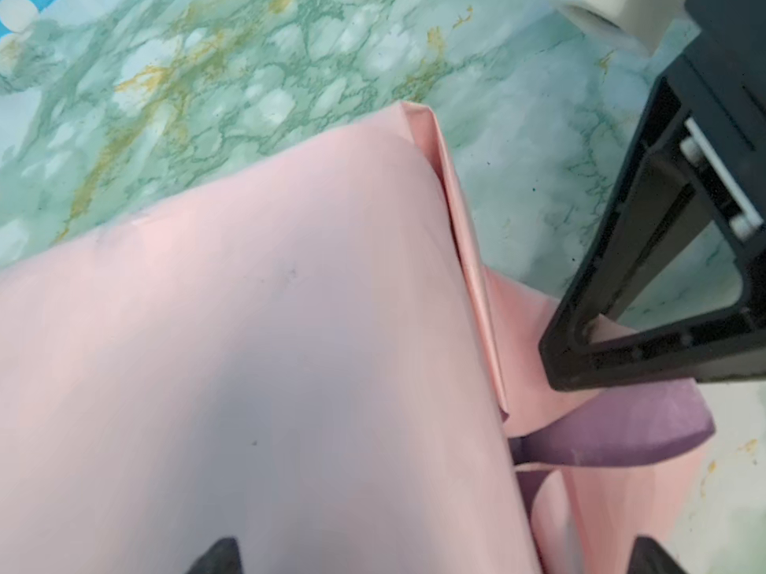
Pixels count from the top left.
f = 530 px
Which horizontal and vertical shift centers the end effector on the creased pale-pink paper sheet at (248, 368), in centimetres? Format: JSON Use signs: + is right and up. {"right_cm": -4, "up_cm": 1}
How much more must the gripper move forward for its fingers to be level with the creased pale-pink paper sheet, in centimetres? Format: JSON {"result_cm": 5}
